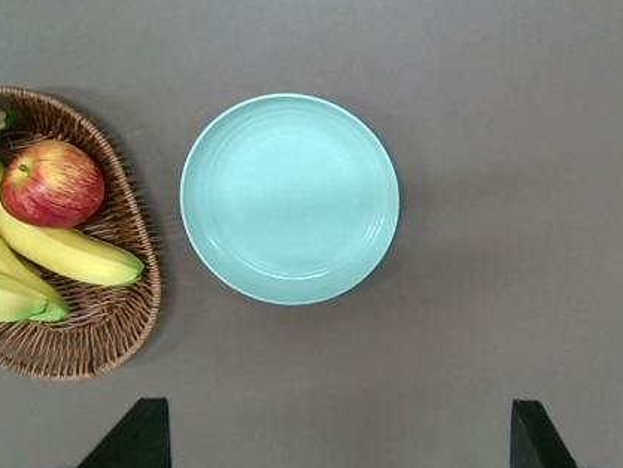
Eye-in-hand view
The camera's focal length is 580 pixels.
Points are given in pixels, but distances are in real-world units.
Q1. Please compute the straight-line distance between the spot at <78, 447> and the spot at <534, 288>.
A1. About 50.4 cm.

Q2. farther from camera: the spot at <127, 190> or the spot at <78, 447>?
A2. The spot at <78, 447> is deeper.

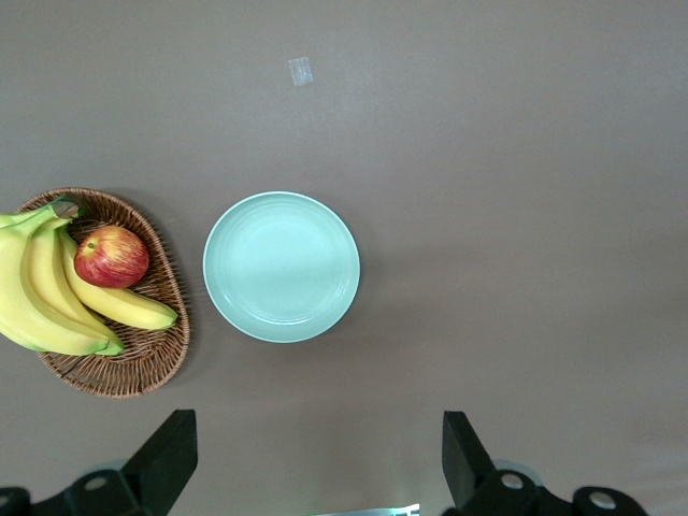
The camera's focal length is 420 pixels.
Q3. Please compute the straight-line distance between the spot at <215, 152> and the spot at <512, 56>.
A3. About 38.3 cm.

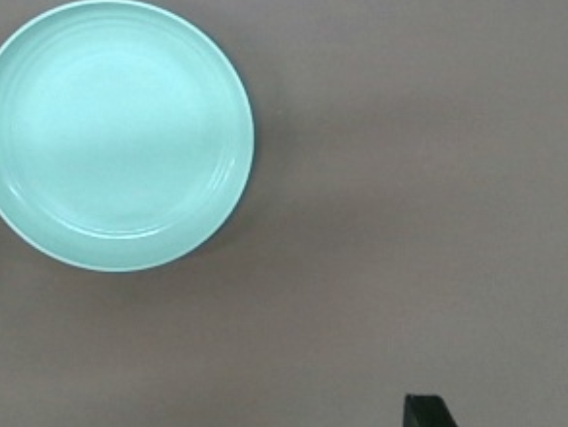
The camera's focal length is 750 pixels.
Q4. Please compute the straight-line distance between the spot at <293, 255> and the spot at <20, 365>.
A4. About 23.3 cm.

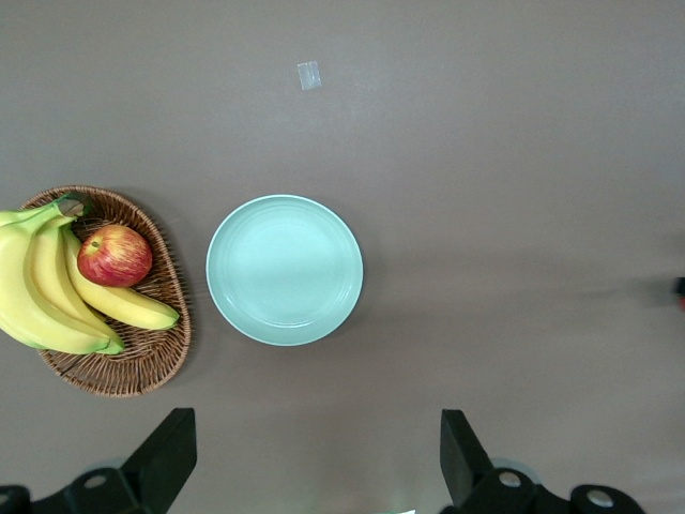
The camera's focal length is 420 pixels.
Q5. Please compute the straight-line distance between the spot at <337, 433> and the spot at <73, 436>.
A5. About 38.4 cm.

